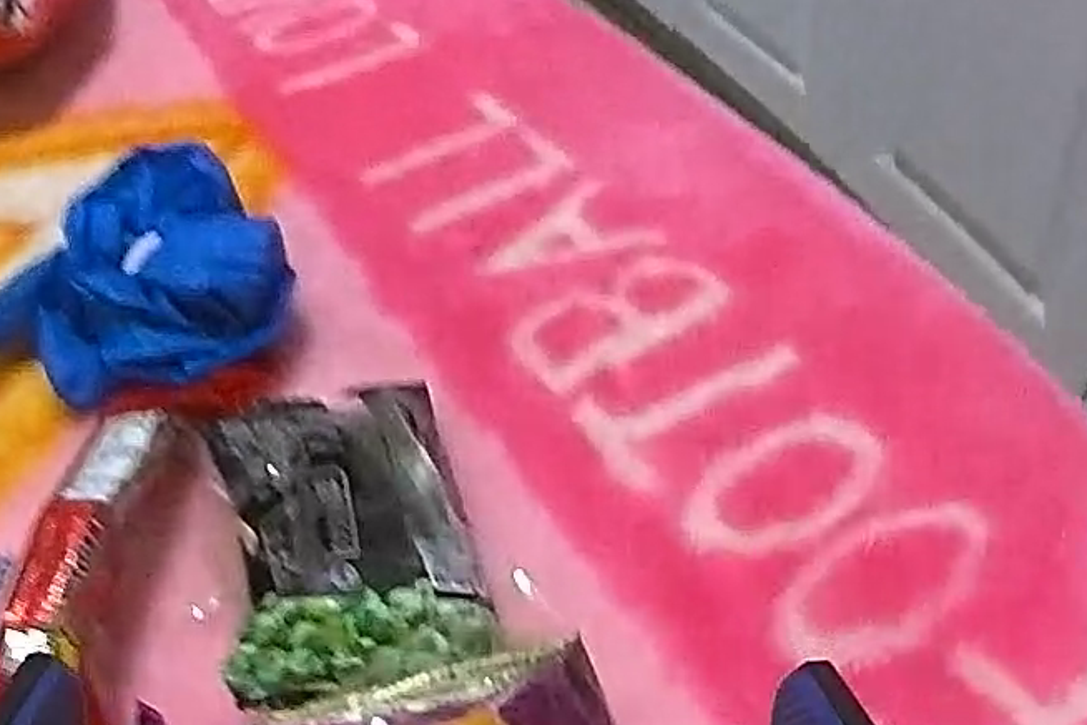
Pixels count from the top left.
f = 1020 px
To land on the crumpled blue glove, should the red-silver wrapper move up or down on screen?
up
Is the crumpled blue glove narrow enough for a 3 cm grip? Reply YES or NO.
NO
Which direction must the crumpled blue glove be moved, horizontally, to be centred in the photograph?
right
